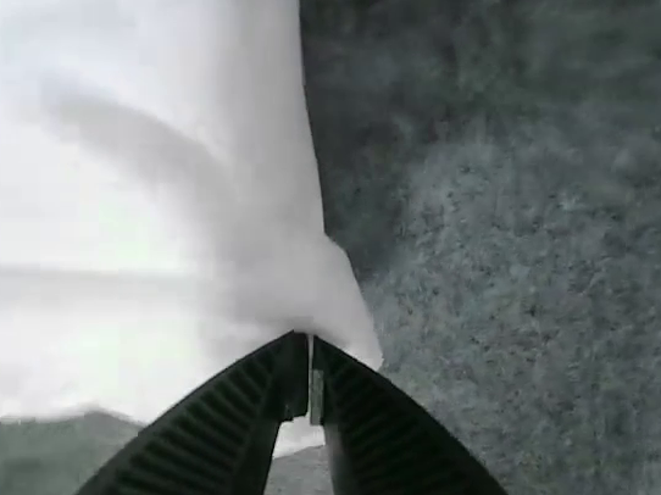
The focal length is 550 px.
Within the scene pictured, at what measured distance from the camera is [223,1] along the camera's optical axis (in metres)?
0.121

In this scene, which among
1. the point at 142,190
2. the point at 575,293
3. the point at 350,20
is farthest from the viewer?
the point at 575,293

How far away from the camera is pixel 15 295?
164mm

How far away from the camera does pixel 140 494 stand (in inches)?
3.16

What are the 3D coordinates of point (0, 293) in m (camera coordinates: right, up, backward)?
(-0.097, -0.013, -0.164)

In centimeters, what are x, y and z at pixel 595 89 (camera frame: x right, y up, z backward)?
(6.5, 3.9, -13.4)

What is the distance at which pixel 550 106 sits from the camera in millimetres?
136

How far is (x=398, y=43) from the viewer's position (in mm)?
127

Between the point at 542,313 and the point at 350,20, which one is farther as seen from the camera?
the point at 542,313

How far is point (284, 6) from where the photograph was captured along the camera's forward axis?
0.401ft

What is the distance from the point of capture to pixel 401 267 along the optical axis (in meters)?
0.161

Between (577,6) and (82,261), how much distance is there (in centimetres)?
14.3

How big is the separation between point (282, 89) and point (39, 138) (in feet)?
0.202

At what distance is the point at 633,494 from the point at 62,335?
0.223 metres

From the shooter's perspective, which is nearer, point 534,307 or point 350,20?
point 350,20

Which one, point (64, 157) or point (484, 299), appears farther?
point (484, 299)

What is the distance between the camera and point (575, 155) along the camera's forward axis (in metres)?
0.143

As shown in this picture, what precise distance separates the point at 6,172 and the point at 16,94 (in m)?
0.022

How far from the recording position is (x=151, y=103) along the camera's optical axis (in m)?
0.134

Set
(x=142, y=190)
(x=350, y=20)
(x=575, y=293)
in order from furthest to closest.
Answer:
(x=575, y=293) → (x=142, y=190) → (x=350, y=20)

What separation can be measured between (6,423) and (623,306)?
211 mm

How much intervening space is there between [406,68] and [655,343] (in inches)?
4.93

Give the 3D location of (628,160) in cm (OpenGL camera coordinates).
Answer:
(7.8, 2.3, -14.4)
